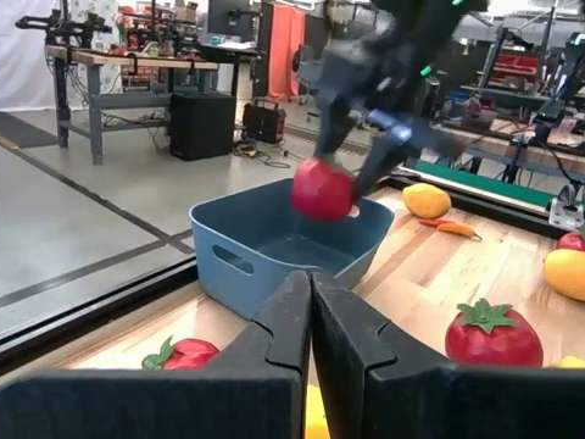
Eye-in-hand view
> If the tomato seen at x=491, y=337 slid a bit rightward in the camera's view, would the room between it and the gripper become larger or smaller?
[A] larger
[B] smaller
[A]
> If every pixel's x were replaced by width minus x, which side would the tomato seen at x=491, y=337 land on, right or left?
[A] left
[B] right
[A]
